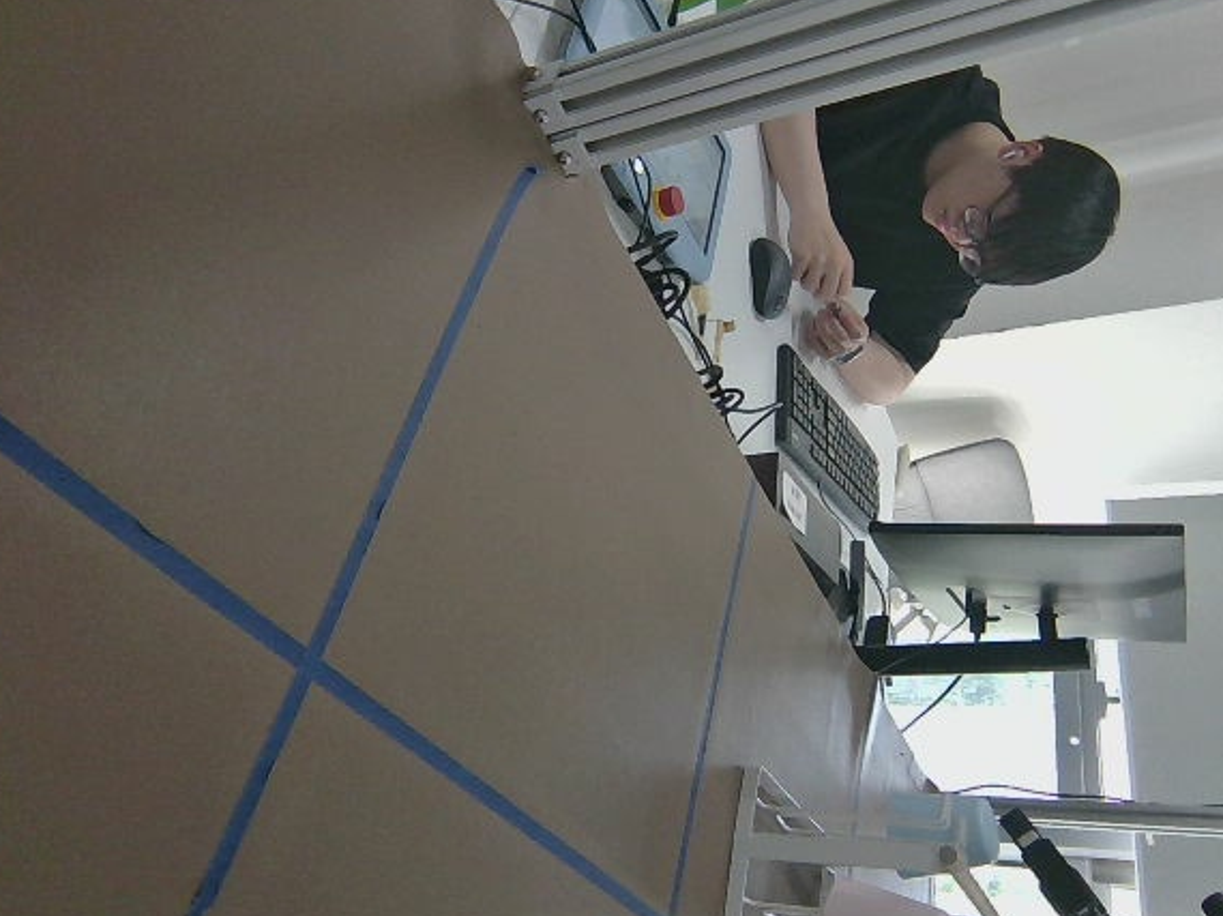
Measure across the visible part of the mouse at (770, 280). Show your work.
Physical size ≈ 9.8 cm
Edges: (770, 241), (770, 318)
Size in the image = 318 - 241 = 77 px
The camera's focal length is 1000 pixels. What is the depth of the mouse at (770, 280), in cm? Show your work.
Distance = focal length × physical size / size in the image = 1000 × 9.8 / 77 = 127.3 cm
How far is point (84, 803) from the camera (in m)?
0.34
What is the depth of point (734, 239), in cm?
123.1
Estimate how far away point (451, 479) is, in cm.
53.0
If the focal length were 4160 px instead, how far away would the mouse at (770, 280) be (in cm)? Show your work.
Distance = focal length × physical size / size in the image = 4160 × 9.8 / 77 = 529.5 cm
